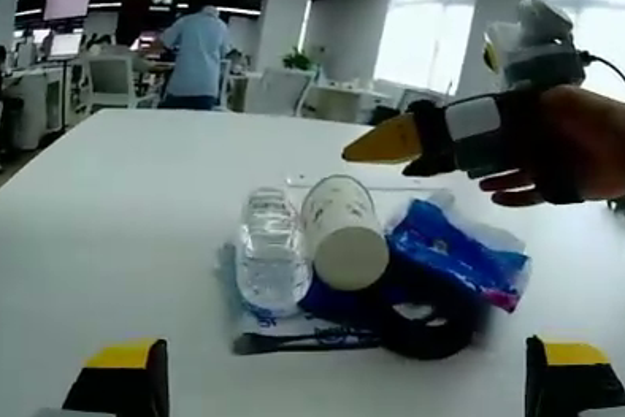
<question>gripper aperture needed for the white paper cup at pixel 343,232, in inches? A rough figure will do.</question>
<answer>2</answer>
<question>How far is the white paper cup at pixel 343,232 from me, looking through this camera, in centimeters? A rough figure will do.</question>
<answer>22</answer>
